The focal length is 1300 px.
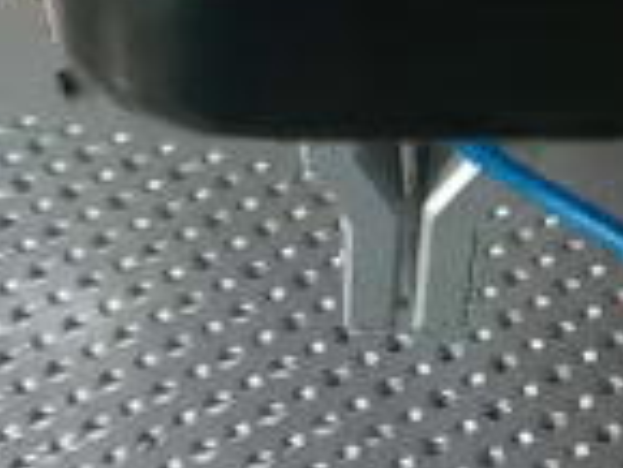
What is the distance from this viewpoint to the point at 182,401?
47.1cm

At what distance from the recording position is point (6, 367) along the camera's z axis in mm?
482

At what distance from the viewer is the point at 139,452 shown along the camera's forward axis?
0.459 meters

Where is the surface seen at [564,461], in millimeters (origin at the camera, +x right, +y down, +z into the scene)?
(90, 81, 464)

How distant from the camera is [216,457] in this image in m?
0.459

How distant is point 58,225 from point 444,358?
16.1cm

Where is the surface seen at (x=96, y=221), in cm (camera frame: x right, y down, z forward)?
(-8.5, -0.5, 51.7)

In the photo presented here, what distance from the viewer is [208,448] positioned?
18.26 inches

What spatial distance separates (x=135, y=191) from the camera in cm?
52.6

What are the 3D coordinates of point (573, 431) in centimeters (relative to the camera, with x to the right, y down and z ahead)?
(9.5, 7.1, 47.1)

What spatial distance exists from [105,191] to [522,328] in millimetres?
174

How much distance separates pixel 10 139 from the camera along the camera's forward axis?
1.770ft

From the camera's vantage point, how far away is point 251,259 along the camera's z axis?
0.508 meters

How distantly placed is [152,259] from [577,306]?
0.165 meters

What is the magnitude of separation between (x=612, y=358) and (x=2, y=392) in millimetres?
225

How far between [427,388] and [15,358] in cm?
15.3

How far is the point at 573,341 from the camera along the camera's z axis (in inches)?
19.37
